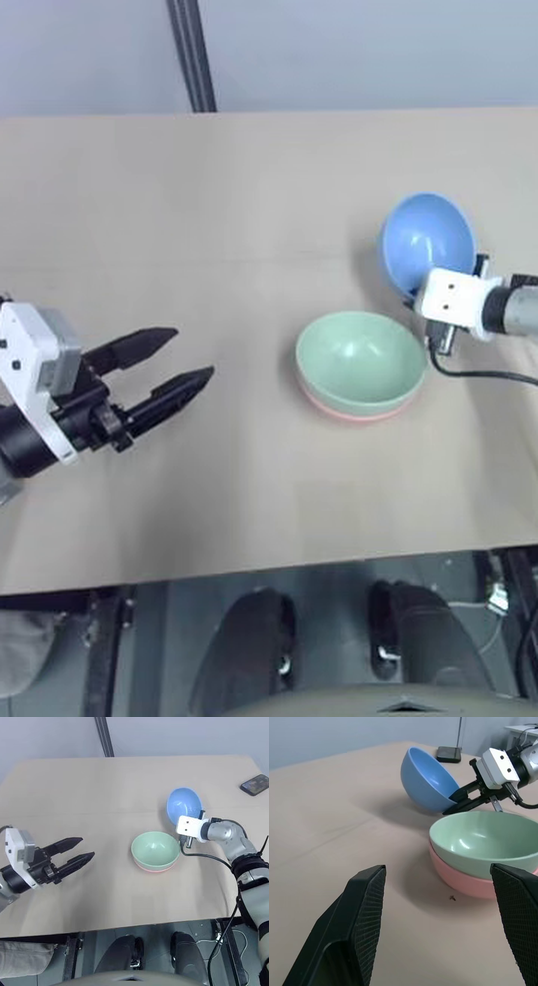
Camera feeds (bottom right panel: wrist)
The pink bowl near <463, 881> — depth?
23.1 cm.
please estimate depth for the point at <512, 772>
31.6 cm.
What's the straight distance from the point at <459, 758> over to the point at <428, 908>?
62.6 cm.
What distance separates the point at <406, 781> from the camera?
35.6 cm.
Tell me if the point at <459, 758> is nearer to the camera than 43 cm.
Nope.
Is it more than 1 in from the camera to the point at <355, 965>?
Yep.
